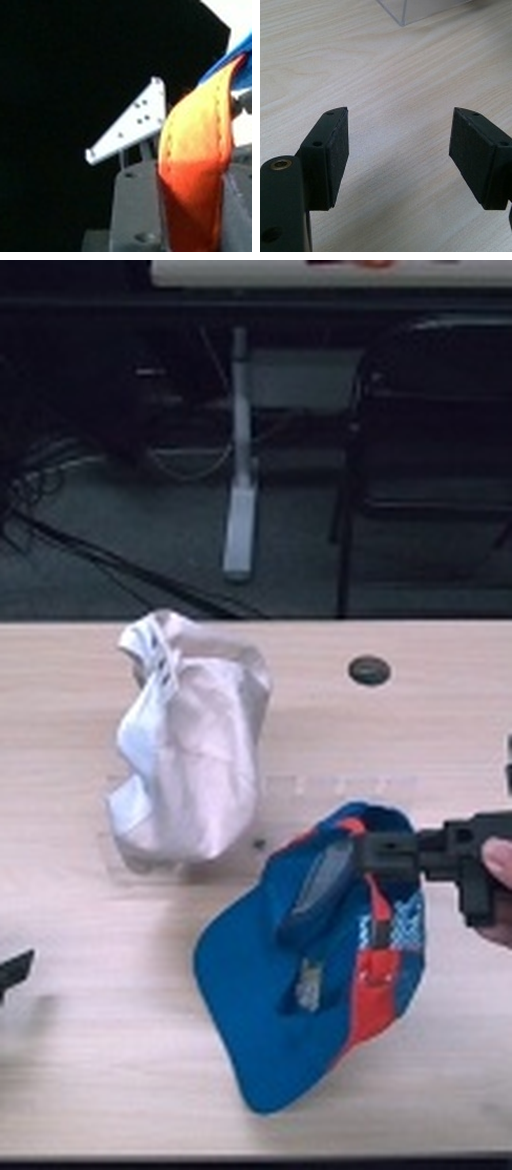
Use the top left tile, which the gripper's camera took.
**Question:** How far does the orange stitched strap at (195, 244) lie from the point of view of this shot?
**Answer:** Approx. 13 cm

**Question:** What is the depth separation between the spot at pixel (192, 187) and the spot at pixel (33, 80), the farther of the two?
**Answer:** Approx. 111 cm

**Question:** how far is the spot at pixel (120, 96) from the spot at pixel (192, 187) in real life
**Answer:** Approx. 118 cm

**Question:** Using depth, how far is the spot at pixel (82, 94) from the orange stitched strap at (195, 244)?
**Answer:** Approx. 116 cm

